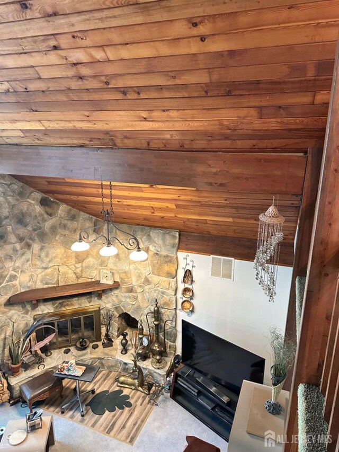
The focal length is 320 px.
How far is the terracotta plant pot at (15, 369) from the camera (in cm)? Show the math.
Opposite edges: (15, 364), (15, 376)
True span ≈ 17.3 cm
Span in pixels = 376 - 364 = 12 px
Distance from the camera = focal length × true span / span in pixels = 320 × 17.3 / 12 = 461.3 cm
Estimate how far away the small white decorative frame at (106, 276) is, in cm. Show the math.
Opposite edges: (106, 269), (106, 284)
True span ≈ 23.9 cm
Span in pixels = 284 - 269 = 15 px
Distance from the camera = focal length × true span / span in pixels = 320 × 23.9 / 15 = 509.9 cm
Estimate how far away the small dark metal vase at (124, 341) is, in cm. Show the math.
Opposite edges: (124, 332), (124, 354)
True span ≈ 36.2 cm
Span in pixels = 354 - 332 = 22 px
Distance from the camera = focal length × true span / span in pixels = 320 × 36.2 / 22 = 526.5 cm
